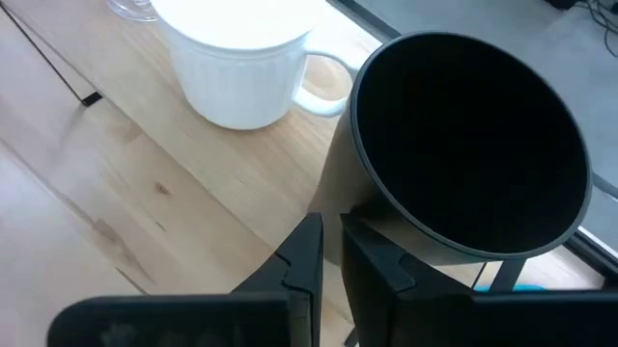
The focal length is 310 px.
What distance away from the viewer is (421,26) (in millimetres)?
1747

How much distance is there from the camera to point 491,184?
131mm

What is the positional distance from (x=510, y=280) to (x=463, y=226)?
30.8 centimetres

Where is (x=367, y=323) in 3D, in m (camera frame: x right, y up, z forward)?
(0.015, -0.038, 0.079)

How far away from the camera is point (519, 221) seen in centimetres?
11.0

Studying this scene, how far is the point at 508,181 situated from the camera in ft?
0.407

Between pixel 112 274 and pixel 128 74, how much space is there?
0.657ft

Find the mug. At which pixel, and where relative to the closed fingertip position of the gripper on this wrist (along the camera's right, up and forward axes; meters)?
(237, 67), offset (-0.044, 0.069, 0.041)

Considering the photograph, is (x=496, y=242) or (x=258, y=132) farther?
(x=258, y=132)

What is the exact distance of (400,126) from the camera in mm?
149

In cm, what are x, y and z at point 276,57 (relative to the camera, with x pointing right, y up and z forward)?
(-1.5, 5.6, 15.1)

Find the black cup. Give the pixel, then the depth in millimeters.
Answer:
(463,145), 140 millimeters

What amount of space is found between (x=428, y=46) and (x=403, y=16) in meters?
1.904

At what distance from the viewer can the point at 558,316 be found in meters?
0.036

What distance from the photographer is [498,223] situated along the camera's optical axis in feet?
0.392

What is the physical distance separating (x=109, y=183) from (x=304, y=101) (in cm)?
25.8

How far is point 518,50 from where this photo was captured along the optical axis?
1.790m

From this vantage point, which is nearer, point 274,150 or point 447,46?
point 447,46

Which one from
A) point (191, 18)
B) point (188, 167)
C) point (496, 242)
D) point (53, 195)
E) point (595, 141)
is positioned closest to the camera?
point (496, 242)
